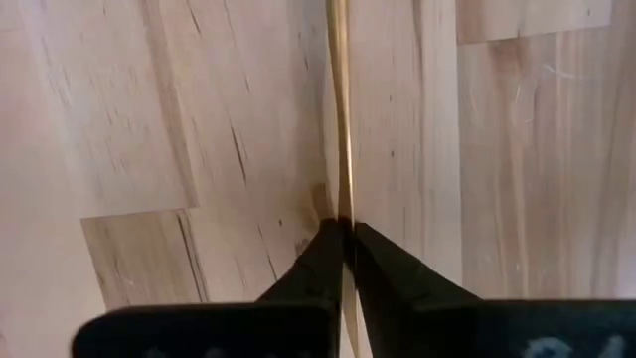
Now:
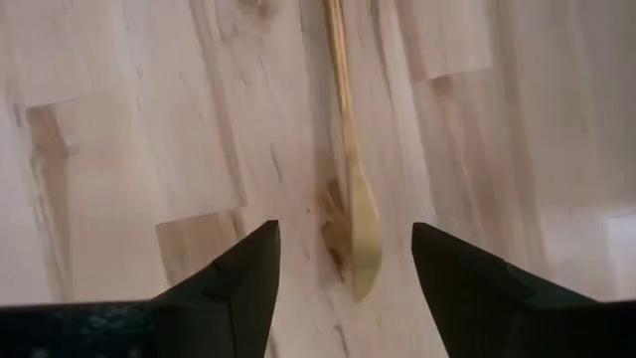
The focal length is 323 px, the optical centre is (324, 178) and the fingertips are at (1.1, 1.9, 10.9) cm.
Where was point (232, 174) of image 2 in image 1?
[177, 163]
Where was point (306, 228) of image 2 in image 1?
[276, 243]
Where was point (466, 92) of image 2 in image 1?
[549, 64]
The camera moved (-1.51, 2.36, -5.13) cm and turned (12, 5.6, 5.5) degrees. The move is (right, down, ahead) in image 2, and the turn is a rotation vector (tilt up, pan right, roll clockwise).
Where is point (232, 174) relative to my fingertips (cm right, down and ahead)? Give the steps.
In image 1: (177, 163)
Lens distortion: small
Corrected for the turn = (177, 163) rotated by (-12, -5.6, -5.5) degrees = (136, 249)
Shift in x = 136 − 232 = -96 px
Pixels from centre = 136 − 324 = -188 px
Depth = (focal length × move right − pixels from centre × move ahead) / shift = (323 × (-1.51) − (-188) × (-5.13)) / (-96) = (-487.73 − 964.44) / (-96) = -1452.17 / (-96) = 15.1 cm
Right of the camera = (x − centre x) × depth / focal length = (232 − 324) × 15.1 / 323 = -4.3 cm
Down from the camera = (y − centre y) × depth / focal length = (174 − 178) × 15.1 / 323 = -0.2 cm
Offset = (right, down, depth) − fingertips = (-4.3, -0.2, 15.1) − (1.1, 1.9, 10.9) = (-5.4, -2.1, 4.2) cm
Between the fingers? no
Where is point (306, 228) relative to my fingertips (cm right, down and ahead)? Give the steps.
In image 1: (276, 243)
Lens distortion: small
Corrected for the turn = (276, 243) rotated by (-12, -5.6, -5.5) degrees = (249, 326)
Shift in y = 326 − 228 = 98 px
Pixels from centre = 326 − 178 = 148 px
Depth = (focal length × move down − pixels from centre × move ahead) / shift = (323 × 2.36 − 148 × (-5.13)) / 98 = (762.28 − (-759.24)) / 98 = 1521.52 / 98 = 15.5 cm
Right of the camera = (x − centre x) × depth / focal length = (306 − 324) × 15.5 / 323 = -0.9 cm
Down from the camera = (y − centre y) × depth / focal length = (228 − 178) × 15.5 / 323 = 2.4 cm
Offset = (right, down, depth) − fingertips = (-0.9, 2.4, 15.5) − (1.1, 1.9, 10.9) = (-2.0, 0.5, 4.6) cm
Between the fingers? no
